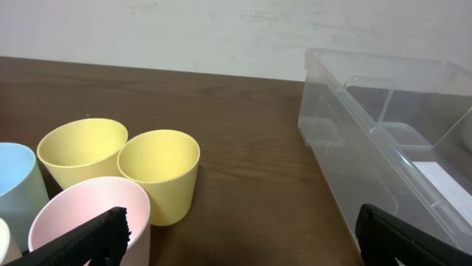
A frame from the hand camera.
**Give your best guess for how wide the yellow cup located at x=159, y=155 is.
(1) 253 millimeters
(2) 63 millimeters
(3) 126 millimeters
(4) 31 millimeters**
(2) 63 millimeters

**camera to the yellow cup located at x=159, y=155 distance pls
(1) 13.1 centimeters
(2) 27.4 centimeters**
(2) 27.4 centimeters

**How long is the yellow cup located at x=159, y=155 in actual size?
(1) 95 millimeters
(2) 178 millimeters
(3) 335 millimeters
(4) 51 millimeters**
(1) 95 millimeters

